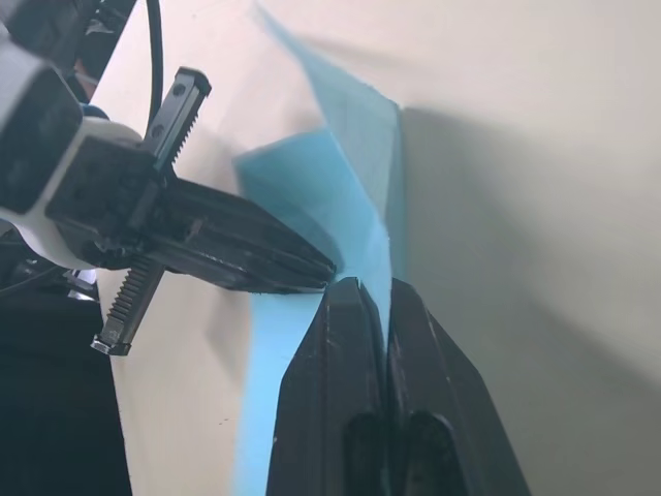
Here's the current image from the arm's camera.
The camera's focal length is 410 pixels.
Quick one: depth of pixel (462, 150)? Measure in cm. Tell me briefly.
Roughly 11.6 cm from the viewpoint.
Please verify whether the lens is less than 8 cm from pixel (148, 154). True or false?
False.
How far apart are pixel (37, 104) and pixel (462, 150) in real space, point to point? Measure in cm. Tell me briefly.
About 12.1 cm.
